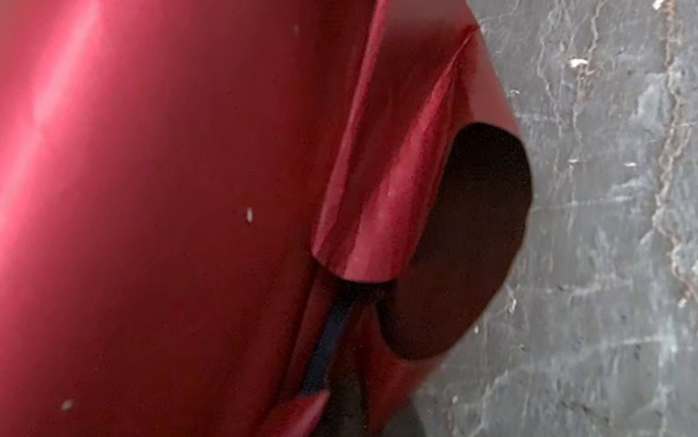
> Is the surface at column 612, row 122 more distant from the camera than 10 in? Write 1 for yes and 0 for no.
0
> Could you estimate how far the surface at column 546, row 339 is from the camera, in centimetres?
approximately 12.1 cm
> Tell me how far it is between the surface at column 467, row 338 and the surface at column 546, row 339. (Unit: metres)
approximately 0.016 m
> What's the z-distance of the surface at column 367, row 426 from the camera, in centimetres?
approximately 9.0 cm
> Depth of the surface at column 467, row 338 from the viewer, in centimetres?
approximately 12.8 cm
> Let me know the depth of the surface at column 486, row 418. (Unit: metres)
approximately 0.123 m
